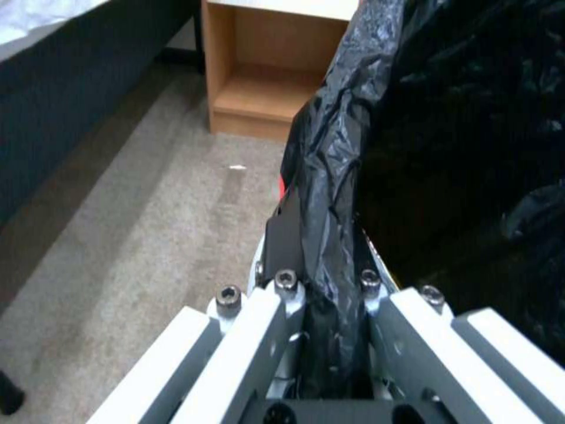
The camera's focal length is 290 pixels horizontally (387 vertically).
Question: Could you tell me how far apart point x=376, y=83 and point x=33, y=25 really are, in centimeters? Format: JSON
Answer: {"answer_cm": 42}

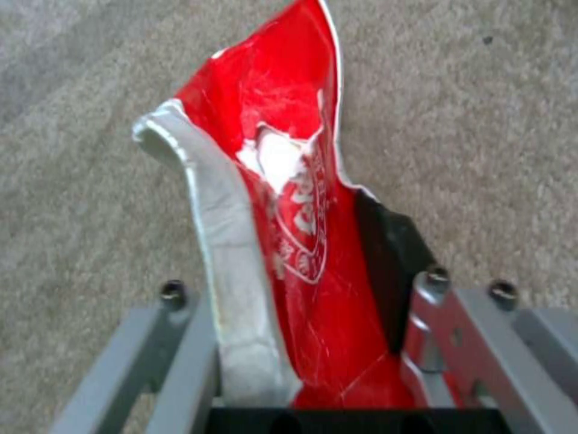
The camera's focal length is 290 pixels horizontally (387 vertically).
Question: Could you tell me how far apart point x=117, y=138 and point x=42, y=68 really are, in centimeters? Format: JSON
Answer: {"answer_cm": 9}

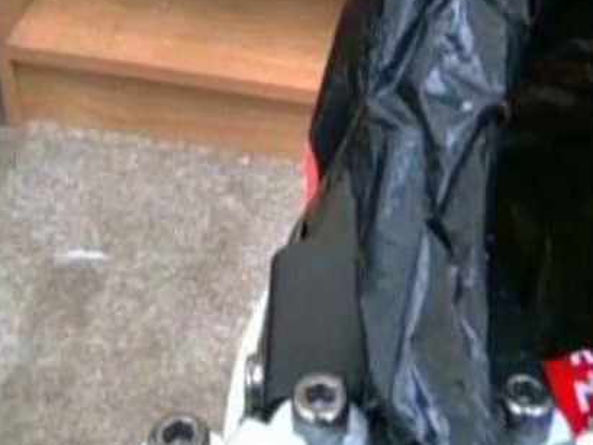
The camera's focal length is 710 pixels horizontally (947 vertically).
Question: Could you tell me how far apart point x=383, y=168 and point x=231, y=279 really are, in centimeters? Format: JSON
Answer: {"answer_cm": 50}

